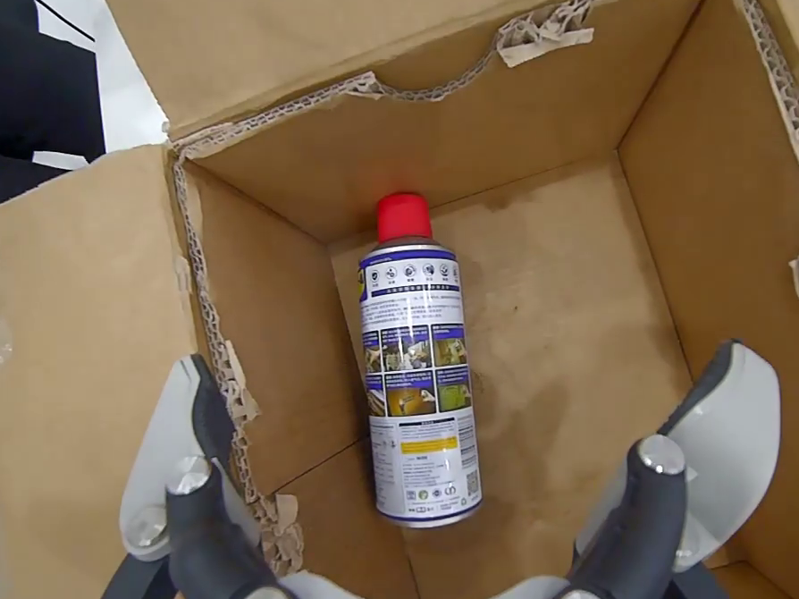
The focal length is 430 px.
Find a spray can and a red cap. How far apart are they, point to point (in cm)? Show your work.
Spray can: pixel (416, 366), depth ~ 23.8 cm
Red cap: pixel (404, 215), depth ~ 26.2 cm
Difference in the image plane ~ 9.1 cm
Depth difference = 26.2 - 23.8 = 2.4 cm
Straight-line distance = sqrt(difference in the image plane**2 + depth difference**2) = sqrt(9.1**2 + 2.4**2) = 9.4 cm
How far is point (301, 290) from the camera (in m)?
0.251
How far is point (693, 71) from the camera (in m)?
0.179
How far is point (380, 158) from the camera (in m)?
0.218
